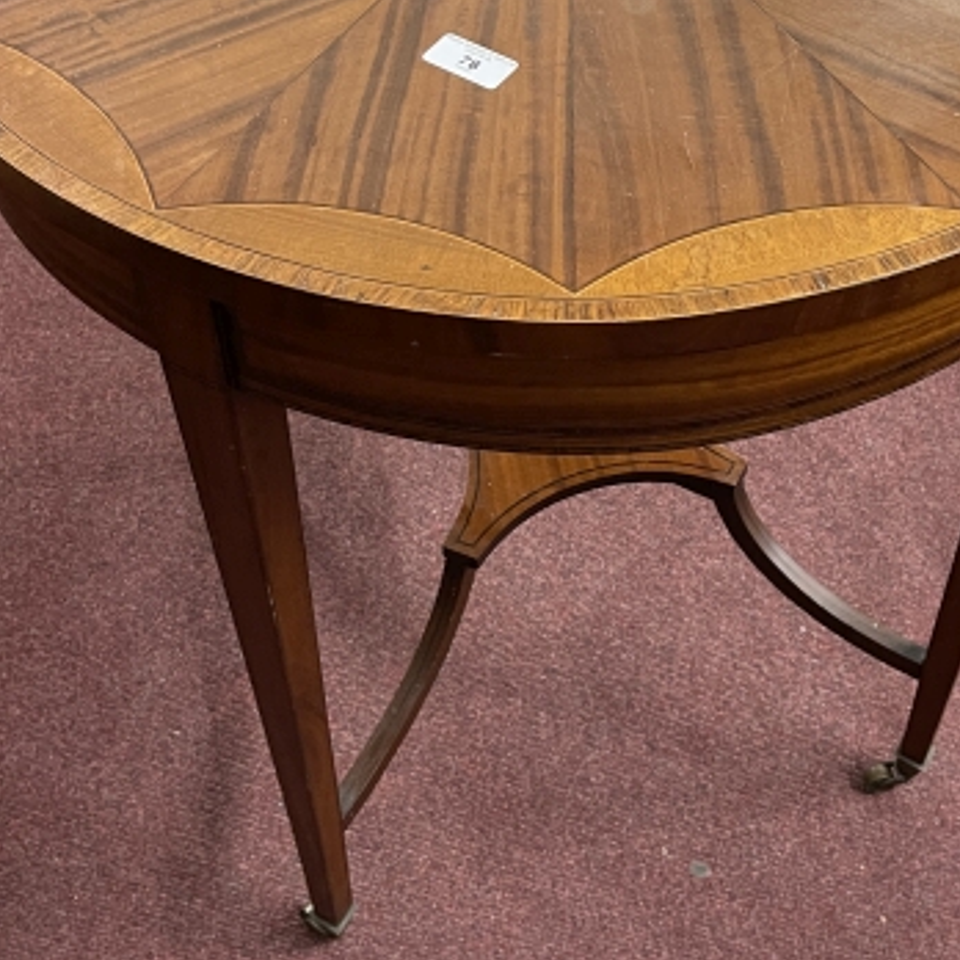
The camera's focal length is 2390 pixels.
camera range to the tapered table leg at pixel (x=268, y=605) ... 1.92m
